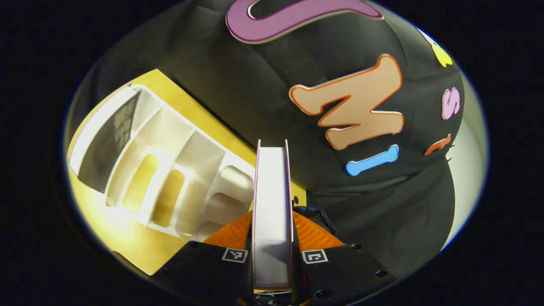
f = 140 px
<question>i need the depth for pixel 249,242</question>
<answer>79 mm</answer>
<question>Estimate how far from the lens the book located at 272,213 is.</question>
<answer>106 mm</answer>
<question>what is distance of pixel 187,70 to the camera</question>
<answer>338 mm</answer>
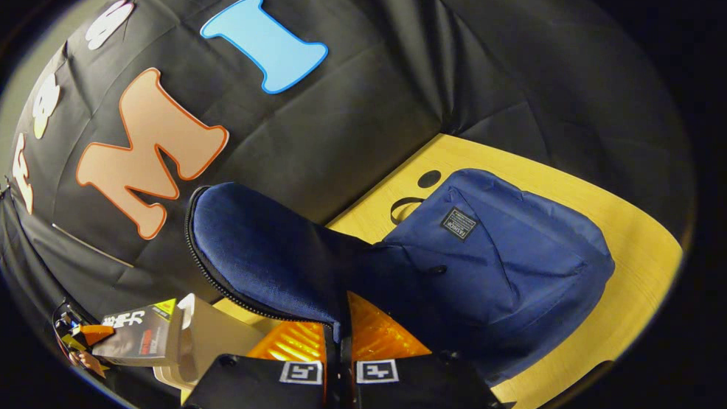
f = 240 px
<question>i need the depth for the black booth wall located at 384,72</question>
<answer>498 mm</answer>
<question>Estimate how far from the lens pixel 192,59 is.</question>
<answer>323 mm</answer>
<question>what is distance of pixel 236,41 to the camera</question>
<answer>347 mm</answer>
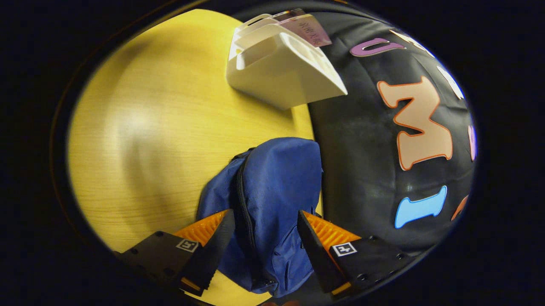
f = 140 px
<question>i need the depth for pixel 201,230</question>
<answer>83 mm</answer>
<question>Estimate how far from the lens pixel 239,97 is.</question>
<answer>243 mm</answer>
<question>what is distance of pixel 367,115 to the camera</question>
<answer>375 mm</answer>
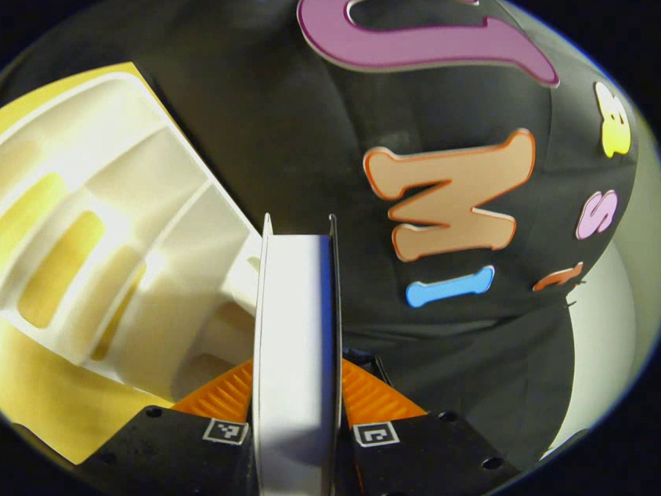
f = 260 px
<question>i need the depth for the white bookshelf located at 114,239</question>
<answer>261 mm</answer>
<question>Estimate how far from the lens pixel 399,403 is.</question>
<answer>84 mm</answer>
<question>what is distance of the white-edged book located at 295,342 to the camera</question>
<answer>104 mm</answer>
